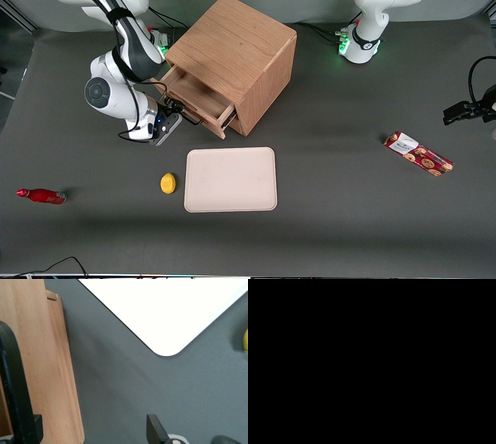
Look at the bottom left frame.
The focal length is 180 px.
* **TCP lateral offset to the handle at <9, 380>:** left: 5cm
